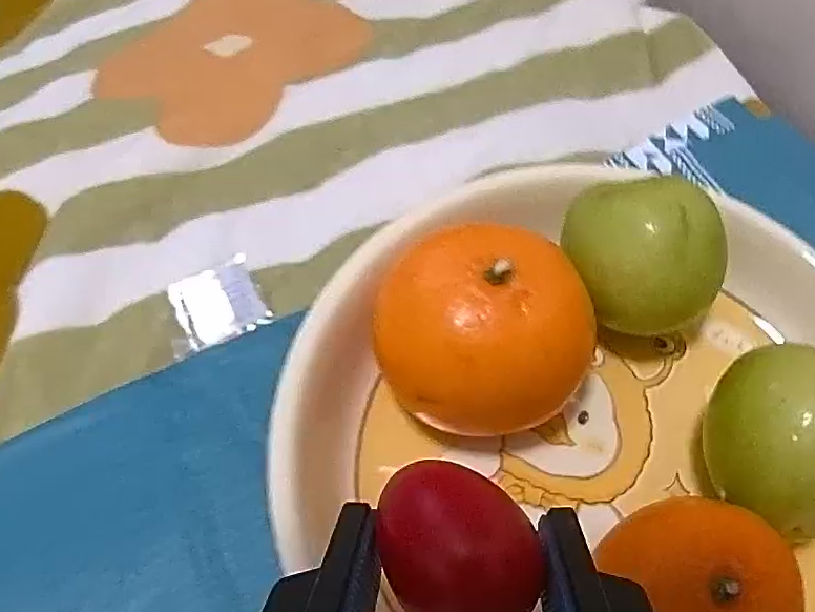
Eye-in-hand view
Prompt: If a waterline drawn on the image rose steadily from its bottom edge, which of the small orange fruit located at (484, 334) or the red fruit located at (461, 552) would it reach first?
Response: The red fruit

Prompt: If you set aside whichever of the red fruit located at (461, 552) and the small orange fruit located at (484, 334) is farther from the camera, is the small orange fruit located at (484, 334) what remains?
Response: No

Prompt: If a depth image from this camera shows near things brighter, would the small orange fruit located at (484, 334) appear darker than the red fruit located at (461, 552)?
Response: Yes

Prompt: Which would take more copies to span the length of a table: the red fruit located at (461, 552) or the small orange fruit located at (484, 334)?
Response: The red fruit

